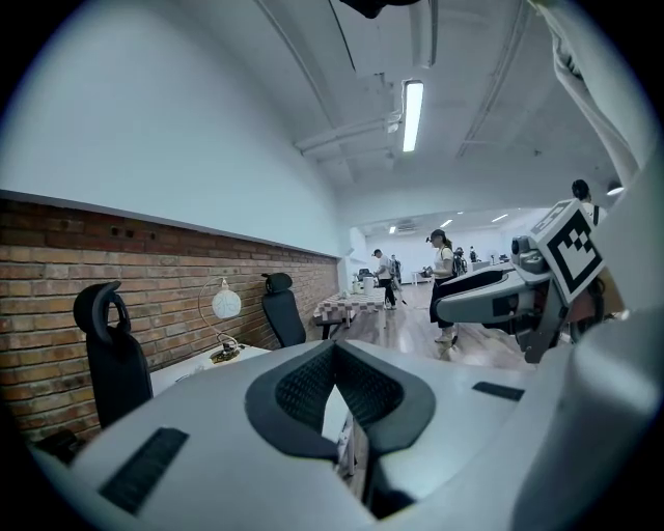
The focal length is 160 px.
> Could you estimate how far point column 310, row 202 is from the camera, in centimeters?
Roughly 197.6 centimeters
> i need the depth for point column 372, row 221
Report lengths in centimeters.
Roughly 310.9 centimeters
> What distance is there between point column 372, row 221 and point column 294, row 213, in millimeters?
Roughly 2010 millimeters
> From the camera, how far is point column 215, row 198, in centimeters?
Roughly 72.2 centimeters
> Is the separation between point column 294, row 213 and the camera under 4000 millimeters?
Yes
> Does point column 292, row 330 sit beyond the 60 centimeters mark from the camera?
Yes
